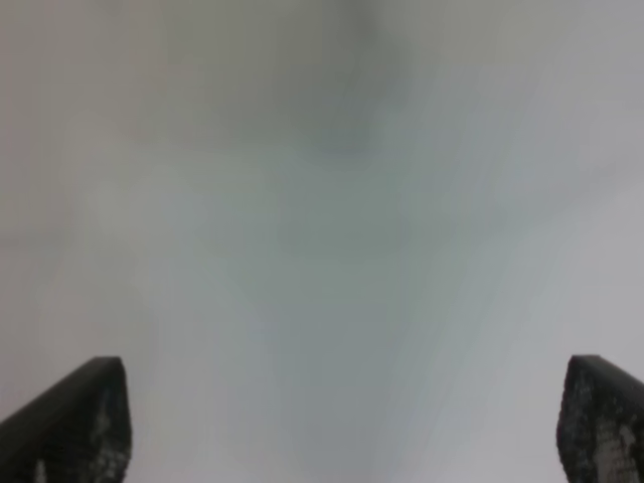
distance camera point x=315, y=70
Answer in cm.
23.8 centimetres.
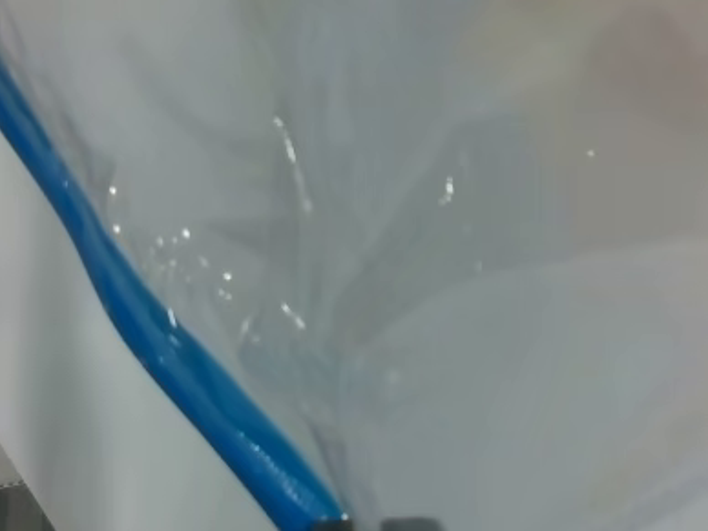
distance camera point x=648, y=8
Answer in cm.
26.3 centimetres.
